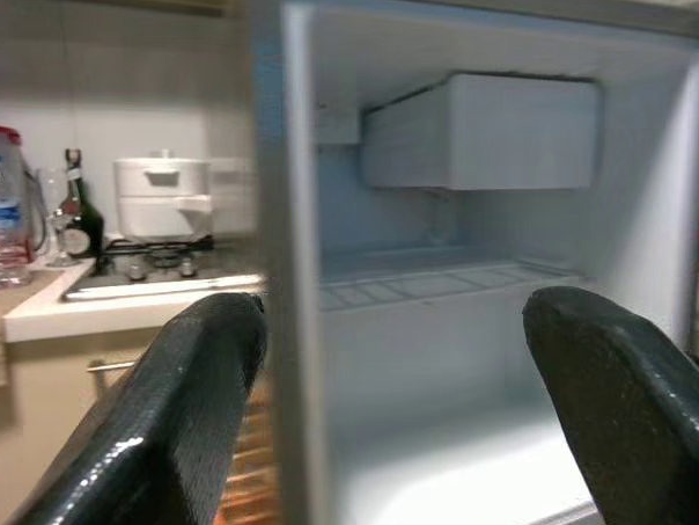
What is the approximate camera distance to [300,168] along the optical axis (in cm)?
27.7

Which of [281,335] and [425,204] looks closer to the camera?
[281,335]

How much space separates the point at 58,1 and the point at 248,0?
916 mm

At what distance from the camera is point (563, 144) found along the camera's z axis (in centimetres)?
46.2

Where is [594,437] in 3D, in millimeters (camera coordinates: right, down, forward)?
(40, 28, 75)

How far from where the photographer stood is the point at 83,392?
67.7 centimetres

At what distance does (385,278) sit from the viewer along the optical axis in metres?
0.518

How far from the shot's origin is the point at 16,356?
64.1 centimetres

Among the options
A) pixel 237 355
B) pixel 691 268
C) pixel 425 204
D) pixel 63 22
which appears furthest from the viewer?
pixel 63 22

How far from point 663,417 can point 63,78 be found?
115.2 centimetres

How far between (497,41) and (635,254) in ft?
0.843

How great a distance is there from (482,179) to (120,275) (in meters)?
0.630

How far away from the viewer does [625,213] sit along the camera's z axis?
0.463 m

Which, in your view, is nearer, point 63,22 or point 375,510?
point 375,510

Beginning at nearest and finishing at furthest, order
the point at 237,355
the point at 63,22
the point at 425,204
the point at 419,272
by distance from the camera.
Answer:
1. the point at 237,355
2. the point at 419,272
3. the point at 425,204
4. the point at 63,22

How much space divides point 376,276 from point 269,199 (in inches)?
10.55

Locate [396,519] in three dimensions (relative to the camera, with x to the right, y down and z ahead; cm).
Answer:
(4.1, 22.4, 40.9)

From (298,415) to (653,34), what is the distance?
406 mm

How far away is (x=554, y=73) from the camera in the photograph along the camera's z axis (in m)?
0.438

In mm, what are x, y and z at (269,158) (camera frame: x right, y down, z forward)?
(-46, -60, 272)

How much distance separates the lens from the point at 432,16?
0.306m

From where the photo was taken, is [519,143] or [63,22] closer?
[519,143]

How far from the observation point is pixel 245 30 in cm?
26.0
